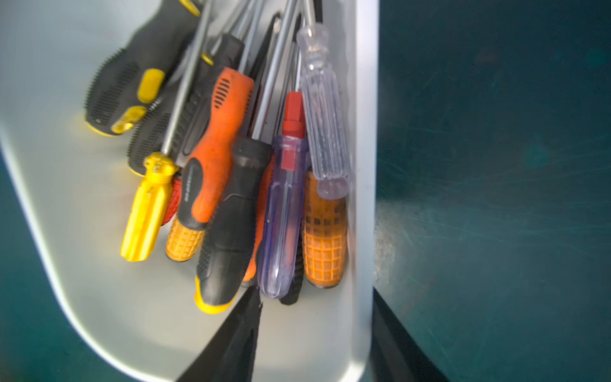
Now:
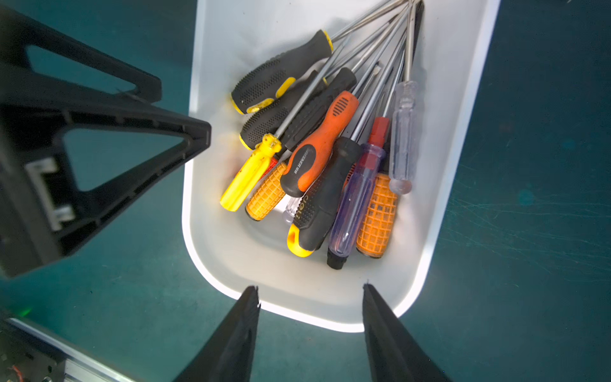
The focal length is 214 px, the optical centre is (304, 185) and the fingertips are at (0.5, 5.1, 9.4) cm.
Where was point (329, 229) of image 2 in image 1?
[245, 268]
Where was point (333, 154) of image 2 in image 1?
[231, 163]
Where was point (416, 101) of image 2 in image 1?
[330, 55]
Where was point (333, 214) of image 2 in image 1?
[245, 248]
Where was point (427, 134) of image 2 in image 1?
[358, 100]
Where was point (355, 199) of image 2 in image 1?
[278, 217]
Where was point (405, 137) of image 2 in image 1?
[320, 115]
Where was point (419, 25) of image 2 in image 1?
out of view
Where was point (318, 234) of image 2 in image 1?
[228, 281]
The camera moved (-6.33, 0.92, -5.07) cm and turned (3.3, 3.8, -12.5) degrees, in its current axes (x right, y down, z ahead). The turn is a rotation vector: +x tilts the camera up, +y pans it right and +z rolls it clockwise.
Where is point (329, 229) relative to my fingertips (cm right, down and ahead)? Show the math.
Match in image 1: (245, 268)
Lens distortion: small
Without the rotation = (245, 268) rotated by (-3.3, -3.8, 12.5) degrees = (209, 267)
Shift in x = 209 - 329 = -120 px
Pixels from centre = 209 - 304 = -95 px
Depth = (focal length * move right - pixels from centre * move ahead) / shift = (214 * (-6.33) - (-95) * (-5.07)) / (-120) = (-1354.62 - 481.65) / (-120) = -1836.27 / (-120) = 15.3 cm
Right of the camera ~ 1.8 cm
Down from the camera ~ 2.9 cm
Offset = (right, down, depth) - fingertips = (1.8, 2.9, 15.3) - (0.5, 5.1, 9.4) = (1.3, -2.2, 5.9) cm
If I closed now, would that point be between the fingertips? no
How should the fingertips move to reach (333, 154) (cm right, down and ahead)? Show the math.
Match in image 1: (231, 163)
Lens distortion: small
Without the rotation = (231, 163) rotated by (-3.3, -3.8, 12.5) degrees = (221, 158)
Shift in x = 221 - 333 = -112 px
Pixels from centre = 221 - 304 = -83 px
Depth = (focal length * move right - pixels from centre * move ahead) / shift = (214 * (-6.33) - (-83) * (-5.07)) / (-112) = (-1354.62 - 420.81) / (-112) = -1775.43 / (-112) = 15.9 cm
Right of the camera = (x - centre x) * depth / focal length = (333 - 304) * 15.9 / 214 = 2.2 cm
Down from the camera = (y - centre y) * depth / focal length = (154 - 185) * 15.9 / 214 = -2.3 cm
Offset = (right, down, depth) - fingertips = (2.2, -2.3, 15.9) - (0.5, 5.1, 9.4) = (1.7, -7.4, 6.5) cm
If I closed now, would that point be between the fingertips? no
